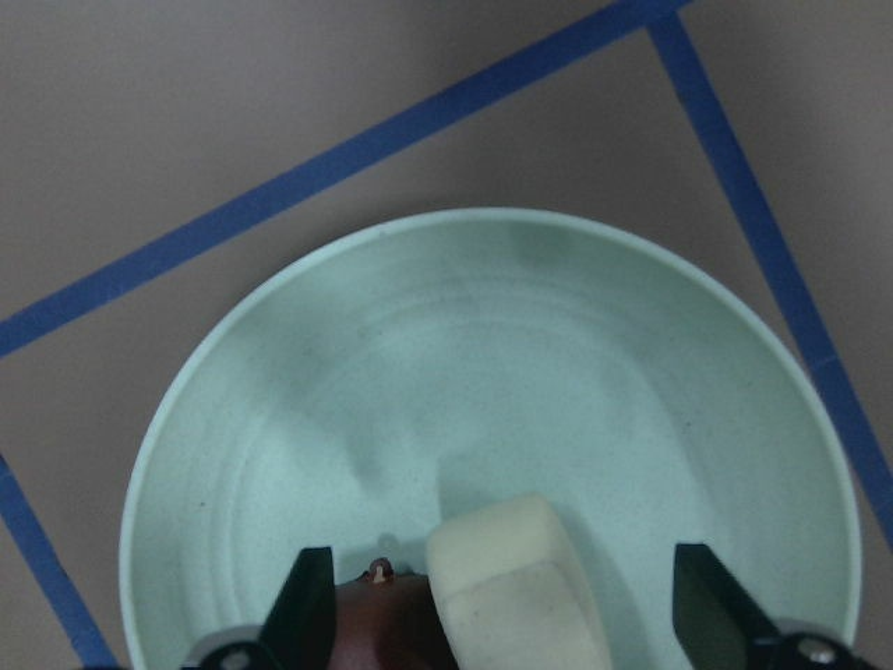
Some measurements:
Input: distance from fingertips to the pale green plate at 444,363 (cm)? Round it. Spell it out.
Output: Six centimetres
